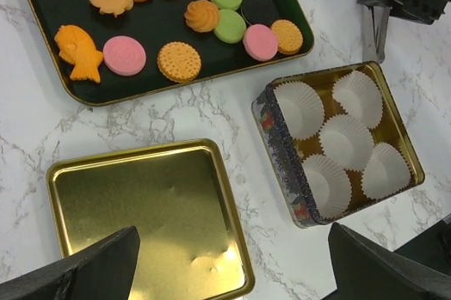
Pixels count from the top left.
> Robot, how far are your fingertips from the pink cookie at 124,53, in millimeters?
The separation between the fingertips and the pink cookie at 124,53 measures 296 mm.
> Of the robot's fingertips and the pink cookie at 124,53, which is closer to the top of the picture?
The pink cookie at 124,53 is closer to the top edge than the robot's fingertips.
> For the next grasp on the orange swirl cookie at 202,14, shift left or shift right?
Relative to the end effector, the orange swirl cookie at 202,14 falls on the left.
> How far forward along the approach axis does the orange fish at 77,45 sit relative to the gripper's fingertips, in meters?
Counting only the direction the gripper points, the orange fish at 77,45 is ahead of the jaw tips by 0.250 m.
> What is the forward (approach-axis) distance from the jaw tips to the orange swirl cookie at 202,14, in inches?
Depth-wise, along the approach, the orange swirl cookie at 202,14 lies in front of the fingers by 13.1 in.
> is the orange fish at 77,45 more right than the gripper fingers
No.
